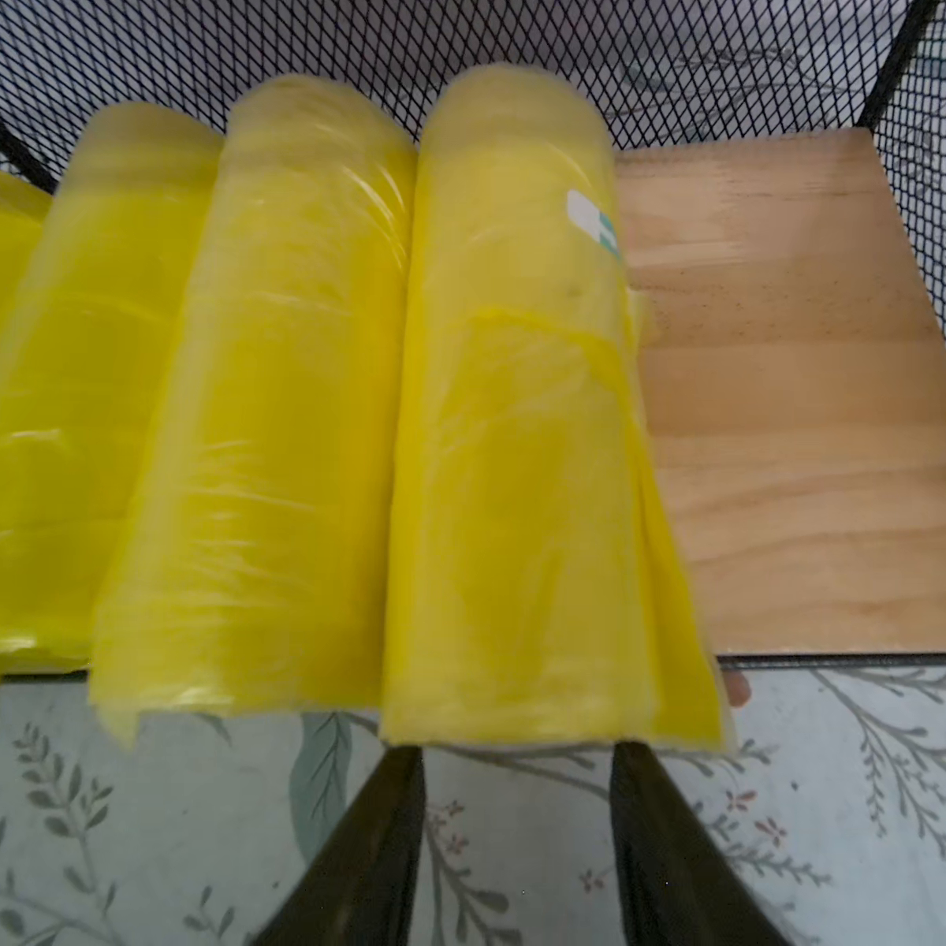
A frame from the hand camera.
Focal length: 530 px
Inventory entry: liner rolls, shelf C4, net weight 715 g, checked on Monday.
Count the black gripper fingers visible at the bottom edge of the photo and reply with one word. Two
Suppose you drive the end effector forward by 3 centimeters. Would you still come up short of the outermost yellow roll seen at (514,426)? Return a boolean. false
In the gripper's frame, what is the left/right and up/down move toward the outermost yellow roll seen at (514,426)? left by 0.3 centimeters, up by 5.5 centimeters
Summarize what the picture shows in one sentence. Yellow plastic-looking rolls lie side by side on a wooden board by black mesh, with a gripper reaching in over a pale surface patterned with leaves and branches.
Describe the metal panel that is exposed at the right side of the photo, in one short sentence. The panel at the right isn't metal; it is light brown wood with visible grain.
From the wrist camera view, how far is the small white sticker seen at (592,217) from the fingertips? 9.9 centimeters
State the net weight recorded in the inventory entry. 715 g
